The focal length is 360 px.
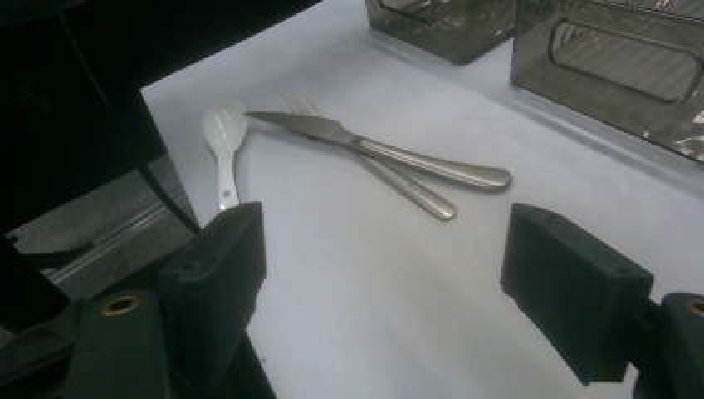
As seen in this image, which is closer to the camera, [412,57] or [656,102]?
[656,102]

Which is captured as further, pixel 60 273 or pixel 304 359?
pixel 60 273

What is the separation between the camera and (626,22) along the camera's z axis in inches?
7.66

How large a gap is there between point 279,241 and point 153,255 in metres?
1.11

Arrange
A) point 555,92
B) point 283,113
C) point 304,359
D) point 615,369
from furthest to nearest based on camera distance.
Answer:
point 283,113 → point 555,92 → point 304,359 → point 615,369

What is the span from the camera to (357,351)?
0.18 meters

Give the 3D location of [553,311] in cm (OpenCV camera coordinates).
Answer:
(4.6, 2.6, 8.2)

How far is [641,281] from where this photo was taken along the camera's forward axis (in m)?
0.07

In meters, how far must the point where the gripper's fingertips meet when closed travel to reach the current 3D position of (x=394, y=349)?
0.10

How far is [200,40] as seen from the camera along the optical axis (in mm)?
1113

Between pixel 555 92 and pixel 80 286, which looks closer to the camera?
pixel 555 92

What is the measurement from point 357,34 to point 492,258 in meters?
0.31

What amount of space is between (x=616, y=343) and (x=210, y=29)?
126.2cm

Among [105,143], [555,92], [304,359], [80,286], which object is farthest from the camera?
[105,143]

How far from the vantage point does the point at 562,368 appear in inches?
6.27

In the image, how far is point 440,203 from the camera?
0.755 ft

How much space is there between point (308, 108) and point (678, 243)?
27.7 centimetres

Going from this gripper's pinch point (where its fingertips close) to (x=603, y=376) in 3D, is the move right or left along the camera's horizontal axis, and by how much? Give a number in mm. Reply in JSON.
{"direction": "right", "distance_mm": 42}

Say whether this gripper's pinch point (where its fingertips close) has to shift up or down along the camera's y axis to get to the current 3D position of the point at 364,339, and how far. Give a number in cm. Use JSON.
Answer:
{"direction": "down", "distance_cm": 6.6}

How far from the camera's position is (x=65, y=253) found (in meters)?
1.23

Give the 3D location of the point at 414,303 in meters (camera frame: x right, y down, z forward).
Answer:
(0.034, 0.056, 0.194)

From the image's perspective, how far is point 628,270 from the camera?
0.07 meters

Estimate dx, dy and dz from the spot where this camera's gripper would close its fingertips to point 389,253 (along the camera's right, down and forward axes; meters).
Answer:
(0.014, 0.026, 0.105)

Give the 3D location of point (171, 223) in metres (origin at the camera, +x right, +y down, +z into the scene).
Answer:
(-0.623, 0.083, 1.247)

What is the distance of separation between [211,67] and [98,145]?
41.87 inches

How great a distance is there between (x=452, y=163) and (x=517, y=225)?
15.6 centimetres

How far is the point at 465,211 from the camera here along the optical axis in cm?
22.4
